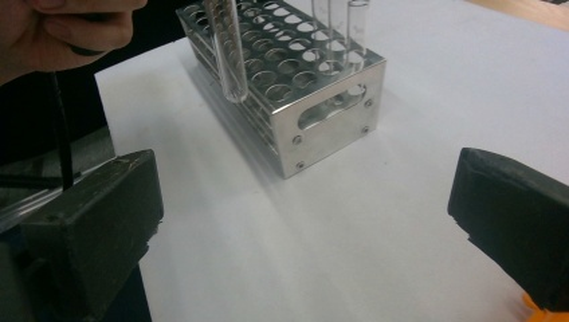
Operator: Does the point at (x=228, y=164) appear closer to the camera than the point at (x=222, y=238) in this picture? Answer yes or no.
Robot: No.
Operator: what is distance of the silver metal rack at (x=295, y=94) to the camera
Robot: 20.7 centimetres.
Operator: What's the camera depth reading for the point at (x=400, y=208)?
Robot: 21.9 centimetres.
